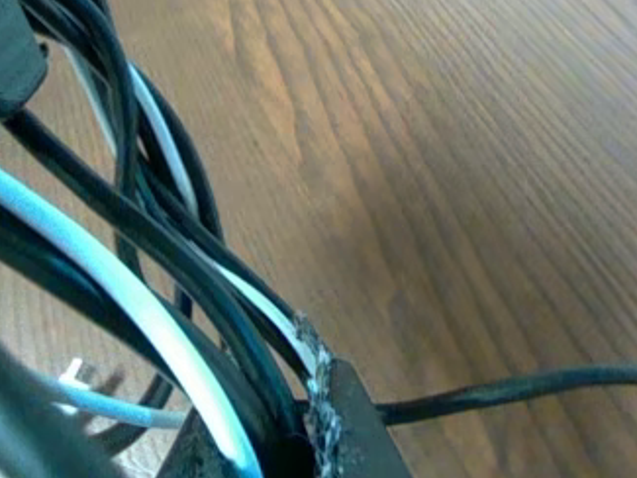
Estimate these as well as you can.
What's the extra depth of the point at (522,414) beyond the point at (63,261)? Use millimeters.
Answer: It's 160 millimetres farther away.
